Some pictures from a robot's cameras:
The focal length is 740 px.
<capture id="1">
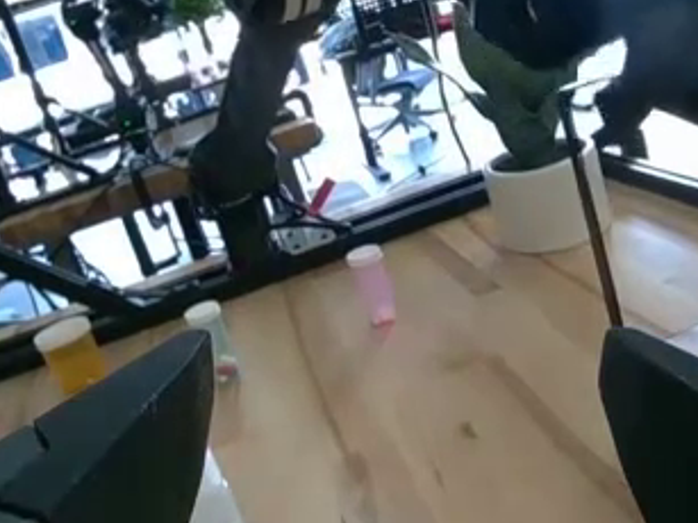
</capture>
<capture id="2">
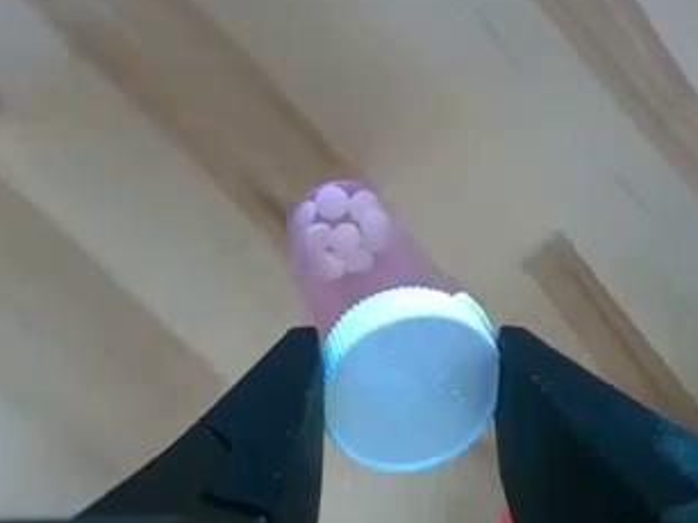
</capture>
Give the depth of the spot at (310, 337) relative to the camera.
10.2 centimeters
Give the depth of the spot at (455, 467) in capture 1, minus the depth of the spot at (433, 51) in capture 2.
22.4 centimeters
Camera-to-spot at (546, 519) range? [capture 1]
33.1 centimeters
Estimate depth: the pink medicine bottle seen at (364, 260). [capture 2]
16.1 centimeters
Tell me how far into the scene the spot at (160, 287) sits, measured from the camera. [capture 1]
83.4 centimeters
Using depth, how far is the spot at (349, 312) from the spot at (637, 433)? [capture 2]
4.1 centimeters
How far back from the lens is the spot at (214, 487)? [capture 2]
6.3 centimeters
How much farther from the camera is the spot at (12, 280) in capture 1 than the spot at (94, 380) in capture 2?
65.4 centimeters
